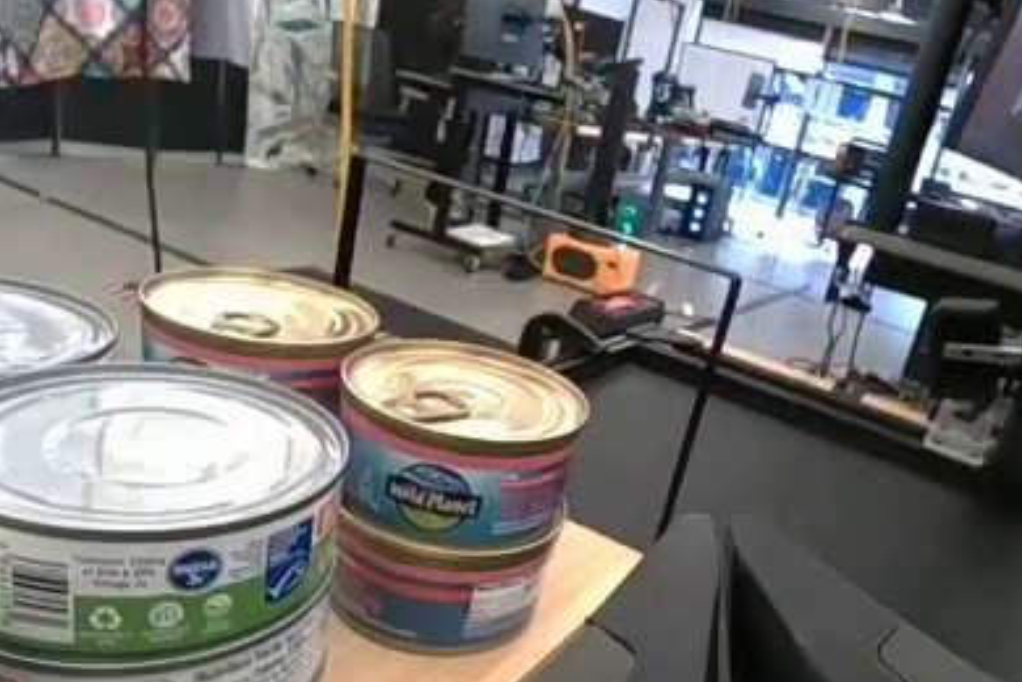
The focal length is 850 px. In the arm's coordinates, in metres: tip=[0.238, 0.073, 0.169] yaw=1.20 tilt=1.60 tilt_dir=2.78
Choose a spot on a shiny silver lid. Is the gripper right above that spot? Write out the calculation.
Shiny silver lid: at (82, 449)
Going straight down, the gripper lands: below the image
Offset right in the image ≈ -0.122 m
Offset up in the image ≈ 0.067 m
Image right, in the arm's axes = (cos(yaw), sin(yaw)) = (cos(1.20), sin(1.20)) = (0.362, 0.932)
Image up, in the arm's axes = (-sin(yaw), cos(yaw)) = (-0.932, 0.362)
Move = offset right · image right + offset up · image up = -0.122 · (0.362, 0.932) + 0.067 · (-0.932, 0.362) = (-0.107, -0.089) m
New position = tip + move = (0.238, 0.073) + (-0.107, -0.089) = (0.131, -0.016) m
Distance to move = √((-0.107)² + (-0.089)²) = 0.139 m
Lined up (within 0.02 m)? 0.139 ≥ 0.02, so no
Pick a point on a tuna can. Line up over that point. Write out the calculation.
Tuna can: at (129, 486)
Going straight down, the gripper lands: below the image
Offset right in the image ≈ -0.106 m
Offset up in the image ≈ 0.058 m
Image right, in the arm's axes = (cos(yaw), sin(yaw)) = (cos(1.20), sin(1.20)) = (0.362, 0.932)
Image up, in the arm's axes = (-sin(yaw), cos(yaw)) = (-0.932, 0.362)
Move = offset right · image right + offset up · image up = -0.106 · (0.362, 0.932) + 0.058 · (-0.932, 0.362) = (-0.092, -0.078) m
New position = tip + move = (0.238, 0.073) + (-0.092, -0.078) = (0.146, -0.005) m
Distance to move = √((-0.092)² + (-0.078)²) = 0.121 m
Lined up before moving (within 0.02 m)? 0.121 ≥ 0.02, so no
